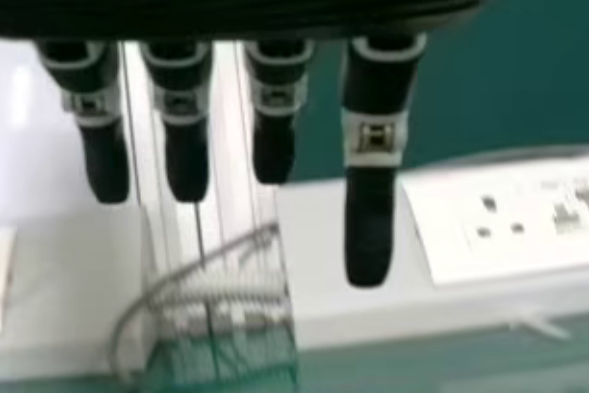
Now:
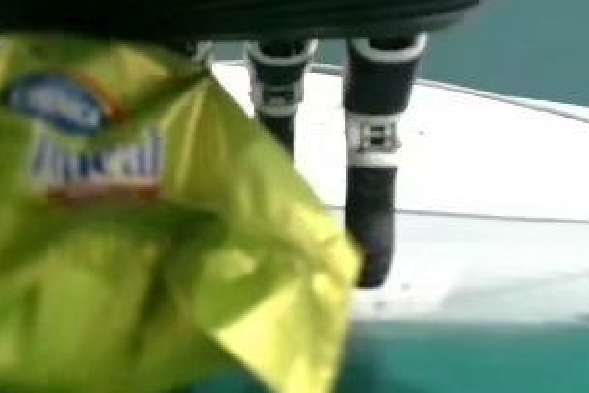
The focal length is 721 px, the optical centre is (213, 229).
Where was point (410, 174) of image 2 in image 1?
out of view
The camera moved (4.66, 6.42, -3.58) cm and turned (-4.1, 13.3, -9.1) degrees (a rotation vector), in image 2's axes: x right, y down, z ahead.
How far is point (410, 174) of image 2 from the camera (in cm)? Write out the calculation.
In image 1: out of view, so can't triangulate
Estimated depth: about 49.6 cm
